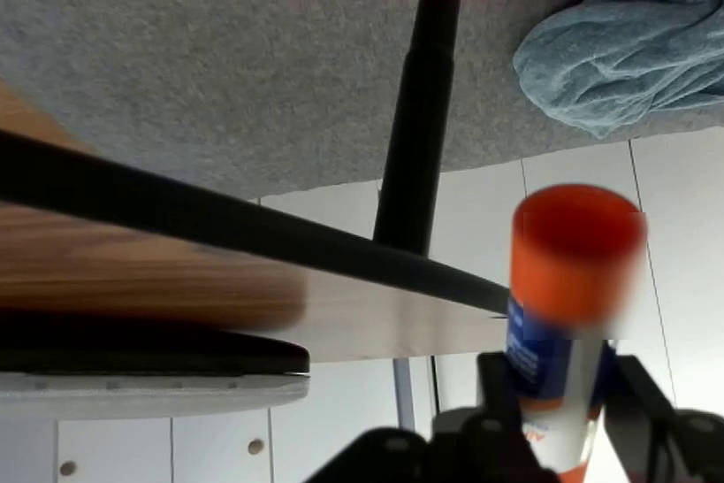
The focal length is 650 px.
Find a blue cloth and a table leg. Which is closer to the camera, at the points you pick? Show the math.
Blue cloth: pixel (669, 61), depth: about 74.0 cm
Table leg: pixel (415, 134), depth: about 37.2 cm
Compare the depths: 37.2 < 74.0
Closer to the camera: table leg
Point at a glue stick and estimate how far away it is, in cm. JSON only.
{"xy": [549, 354], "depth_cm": 14.5}
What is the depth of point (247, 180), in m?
1.197
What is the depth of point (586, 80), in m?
0.829
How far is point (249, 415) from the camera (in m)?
2.124
